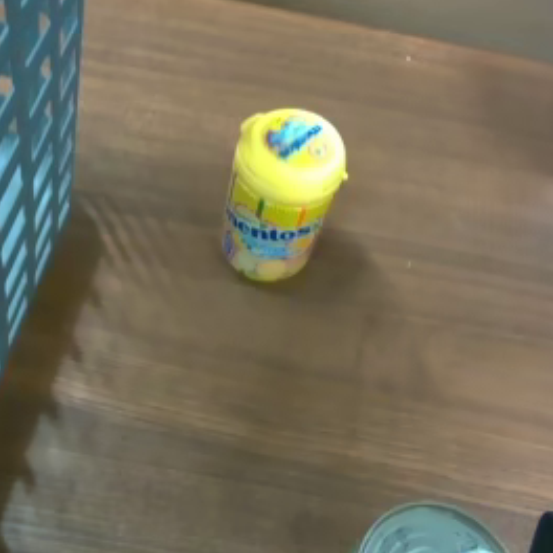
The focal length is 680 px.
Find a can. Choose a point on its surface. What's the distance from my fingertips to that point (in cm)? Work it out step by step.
Where the fingertips would meet: at (182, 551), depth ≈ 9.5 cm
Can: at (288, 172), depth ≈ 33.5 cm
Ahead = object depth − fingertip depth = 33.5 − 9.5 = 24.0 cm
Right of the fingertips ≈ 5.0 cm
Down from the fingertips ≈ -10.2 cm
Straight-line distance = √(ahead² + right² + down²) = √(24.0² + 5.0² + (-10.2)²) = 26.6 cm
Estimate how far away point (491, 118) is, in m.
0.51
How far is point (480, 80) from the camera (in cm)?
52.8
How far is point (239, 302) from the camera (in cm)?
40.1
